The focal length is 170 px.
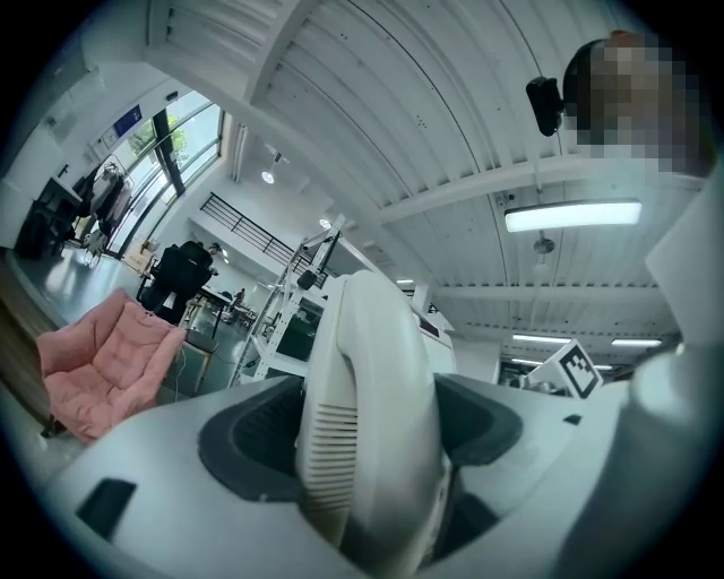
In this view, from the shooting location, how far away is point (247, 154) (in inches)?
169.89

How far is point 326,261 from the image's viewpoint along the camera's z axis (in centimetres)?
99.4

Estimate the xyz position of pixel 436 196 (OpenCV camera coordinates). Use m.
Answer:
(0.667, -0.900, 1.428)

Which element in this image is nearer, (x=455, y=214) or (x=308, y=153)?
(x=308, y=153)

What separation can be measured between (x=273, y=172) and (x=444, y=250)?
660.2cm

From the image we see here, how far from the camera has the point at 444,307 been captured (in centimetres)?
347.6

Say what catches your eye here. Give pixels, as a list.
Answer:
- handset (379, 418)

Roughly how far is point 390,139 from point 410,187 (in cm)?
52.5

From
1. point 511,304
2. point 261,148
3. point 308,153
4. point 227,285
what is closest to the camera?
point 308,153

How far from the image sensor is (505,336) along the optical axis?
356.5cm

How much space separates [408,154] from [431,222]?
86.2cm

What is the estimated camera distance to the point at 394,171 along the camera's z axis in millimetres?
1488

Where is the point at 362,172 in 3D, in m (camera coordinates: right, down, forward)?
(-0.035, -1.290, 1.633)

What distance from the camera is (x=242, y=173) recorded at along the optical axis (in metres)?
5.09

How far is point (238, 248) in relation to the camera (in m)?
5.34

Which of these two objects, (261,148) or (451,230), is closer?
(451,230)

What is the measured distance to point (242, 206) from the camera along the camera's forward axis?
5317mm

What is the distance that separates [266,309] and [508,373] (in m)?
7.47
